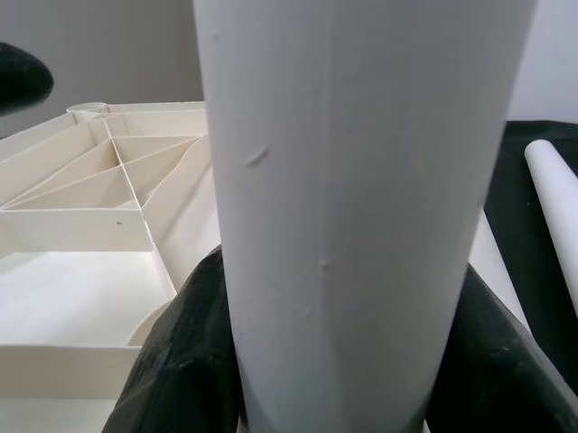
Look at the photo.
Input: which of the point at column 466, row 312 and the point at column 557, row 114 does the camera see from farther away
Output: My answer is the point at column 557, row 114.
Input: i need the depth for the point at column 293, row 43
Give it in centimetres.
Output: The point at column 293, row 43 sits about 4.6 cm away.
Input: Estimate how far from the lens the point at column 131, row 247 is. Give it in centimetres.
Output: The point at column 131, row 247 sits about 26.2 cm away.
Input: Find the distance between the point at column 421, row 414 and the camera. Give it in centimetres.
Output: Approximately 6.3 cm.
